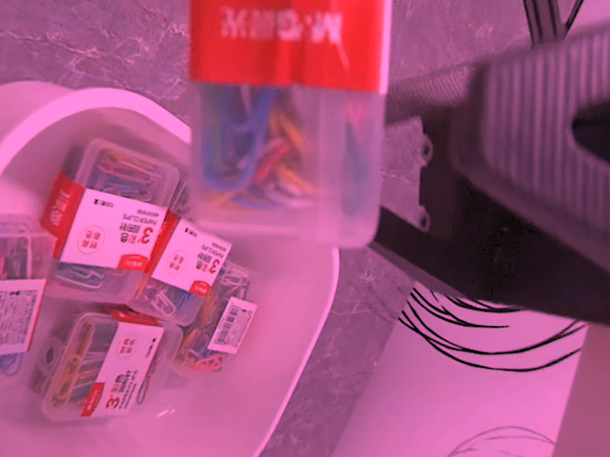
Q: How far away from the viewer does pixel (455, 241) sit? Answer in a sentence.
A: I'd estimate 178 mm.
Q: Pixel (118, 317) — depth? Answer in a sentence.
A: The depth is 314 mm.
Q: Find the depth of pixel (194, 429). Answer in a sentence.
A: I'd estimate 386 mm.
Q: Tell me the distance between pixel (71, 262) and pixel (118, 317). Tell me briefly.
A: Just about 48 mm.
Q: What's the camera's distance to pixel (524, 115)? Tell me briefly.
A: Maybe 86 mm.
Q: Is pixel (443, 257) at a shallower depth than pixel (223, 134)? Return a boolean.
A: False
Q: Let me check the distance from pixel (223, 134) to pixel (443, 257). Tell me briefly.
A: Just about 114 mm.
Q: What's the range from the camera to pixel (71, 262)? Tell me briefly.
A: About 275 mm from the camera.
